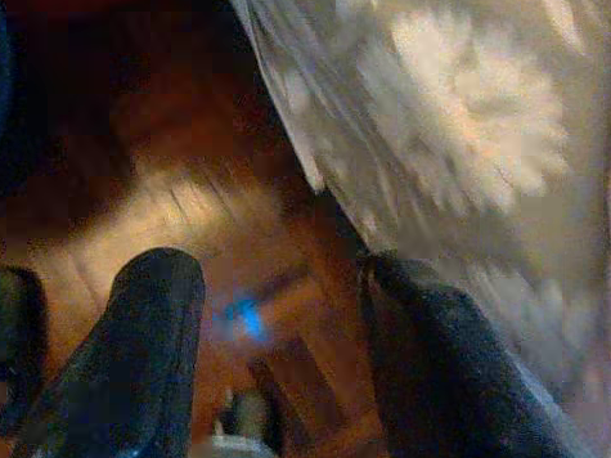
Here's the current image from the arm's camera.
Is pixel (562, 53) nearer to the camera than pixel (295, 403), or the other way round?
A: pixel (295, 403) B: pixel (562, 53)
B: pixel (562, 53)
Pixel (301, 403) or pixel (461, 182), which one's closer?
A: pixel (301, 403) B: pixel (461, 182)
B: pixel (461, 182)
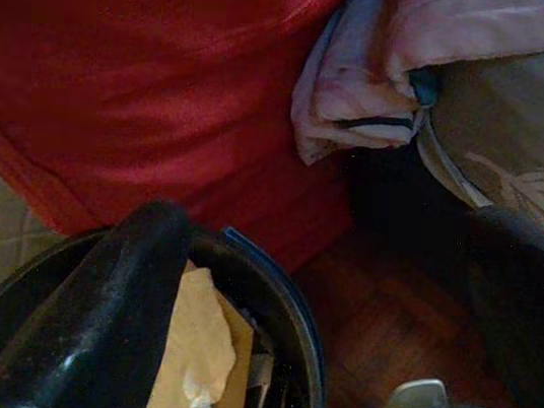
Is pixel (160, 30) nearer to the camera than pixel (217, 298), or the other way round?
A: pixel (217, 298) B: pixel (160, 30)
B: pixel (160, 30)
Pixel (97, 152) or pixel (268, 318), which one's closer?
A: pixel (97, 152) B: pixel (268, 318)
A: pixel (97, 152)
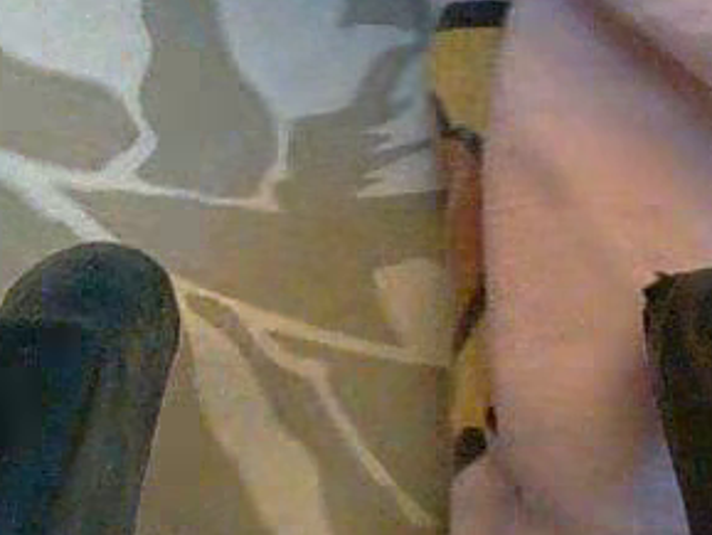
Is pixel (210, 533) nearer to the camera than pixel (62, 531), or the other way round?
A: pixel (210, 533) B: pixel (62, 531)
B: pixel (62, 531)
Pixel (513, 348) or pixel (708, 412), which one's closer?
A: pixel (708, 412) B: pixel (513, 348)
A: pixel (708, 412)
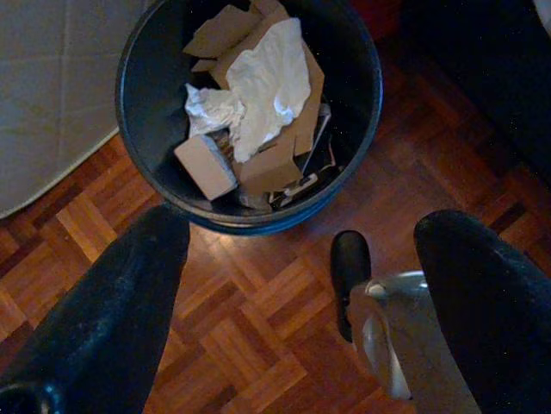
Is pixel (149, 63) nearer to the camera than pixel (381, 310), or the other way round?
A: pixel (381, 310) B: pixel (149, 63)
A: pixel (381, 310)
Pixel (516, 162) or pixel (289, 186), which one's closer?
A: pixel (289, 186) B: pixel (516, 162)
A: pixel (289, 186)
